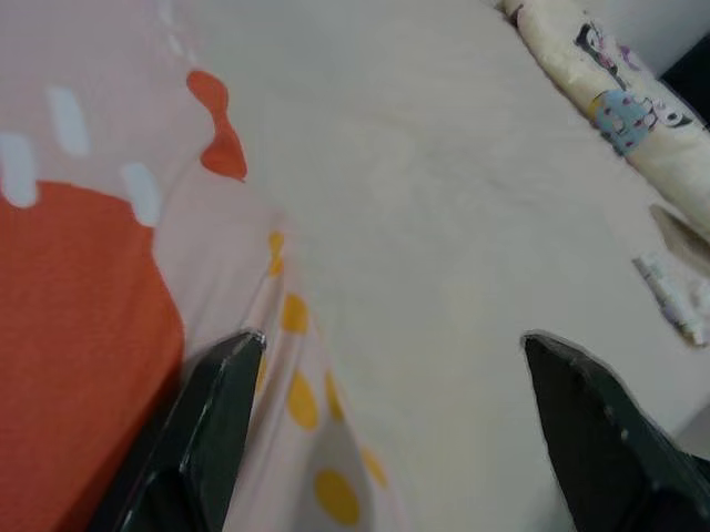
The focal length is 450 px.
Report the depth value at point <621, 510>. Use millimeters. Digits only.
71
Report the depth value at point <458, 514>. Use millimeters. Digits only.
264
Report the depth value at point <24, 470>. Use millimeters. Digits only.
68
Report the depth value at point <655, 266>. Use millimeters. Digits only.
670
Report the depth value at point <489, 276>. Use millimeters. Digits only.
435
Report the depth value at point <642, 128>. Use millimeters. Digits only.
952
